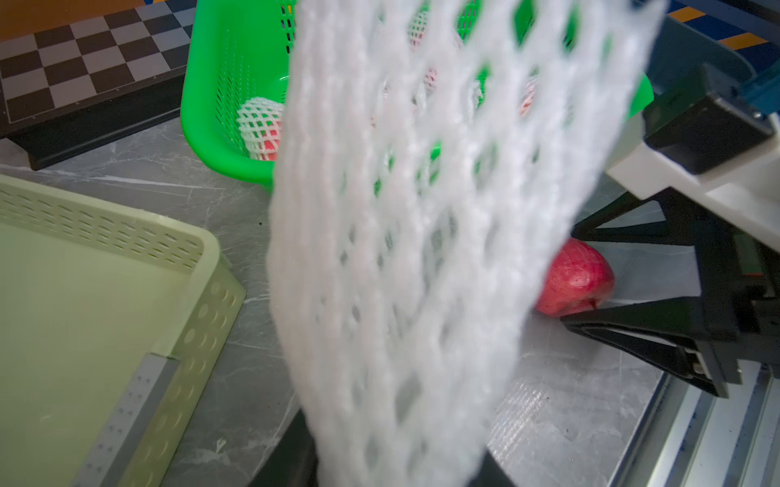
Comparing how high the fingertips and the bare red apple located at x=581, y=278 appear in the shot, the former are lower.
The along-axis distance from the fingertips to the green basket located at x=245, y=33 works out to 28.6 cm.
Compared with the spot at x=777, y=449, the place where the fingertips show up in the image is higher.
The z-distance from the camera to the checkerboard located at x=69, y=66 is 28.7 cm.
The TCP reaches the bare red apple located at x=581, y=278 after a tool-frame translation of 14.1 cm right, 2.2 cm down and 9.7 cm forward.
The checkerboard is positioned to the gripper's left.
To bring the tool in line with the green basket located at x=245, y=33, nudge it left.
